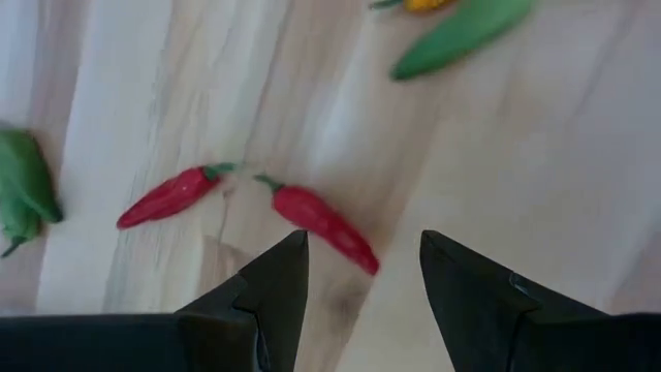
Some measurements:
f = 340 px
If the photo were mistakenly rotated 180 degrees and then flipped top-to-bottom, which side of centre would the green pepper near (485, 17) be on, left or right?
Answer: left
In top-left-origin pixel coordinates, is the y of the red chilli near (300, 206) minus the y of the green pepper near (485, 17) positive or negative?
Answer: positive
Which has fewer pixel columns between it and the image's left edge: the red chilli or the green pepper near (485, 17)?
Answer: the red chilli
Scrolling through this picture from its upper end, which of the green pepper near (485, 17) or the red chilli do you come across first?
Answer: the green pepper
